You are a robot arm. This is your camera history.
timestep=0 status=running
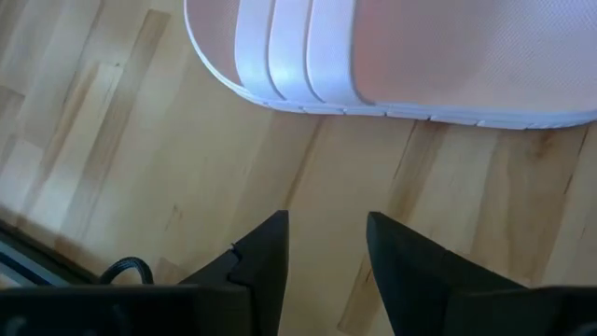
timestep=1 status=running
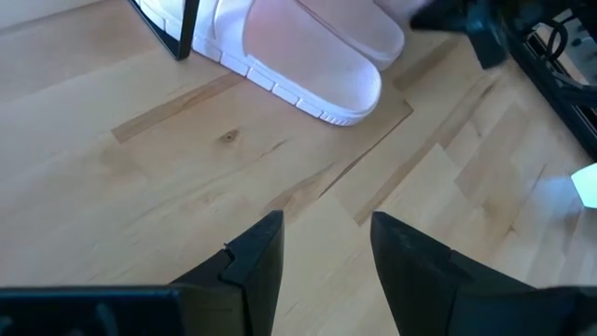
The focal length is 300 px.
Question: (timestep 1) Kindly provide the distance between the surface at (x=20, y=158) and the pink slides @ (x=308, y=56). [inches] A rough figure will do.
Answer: 9 inches

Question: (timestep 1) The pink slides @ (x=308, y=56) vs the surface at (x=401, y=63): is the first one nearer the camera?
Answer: yes

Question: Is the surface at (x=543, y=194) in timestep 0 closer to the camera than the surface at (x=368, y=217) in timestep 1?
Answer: yes

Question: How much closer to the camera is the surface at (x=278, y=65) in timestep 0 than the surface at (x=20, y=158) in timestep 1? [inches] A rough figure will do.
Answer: 1 inch

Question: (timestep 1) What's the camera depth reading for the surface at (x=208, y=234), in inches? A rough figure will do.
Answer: 8 inches

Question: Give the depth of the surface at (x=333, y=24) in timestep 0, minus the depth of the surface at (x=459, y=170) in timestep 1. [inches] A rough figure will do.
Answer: -8 inches

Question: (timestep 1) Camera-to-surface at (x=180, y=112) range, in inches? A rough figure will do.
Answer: 9 inches

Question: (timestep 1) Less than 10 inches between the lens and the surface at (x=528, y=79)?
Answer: no

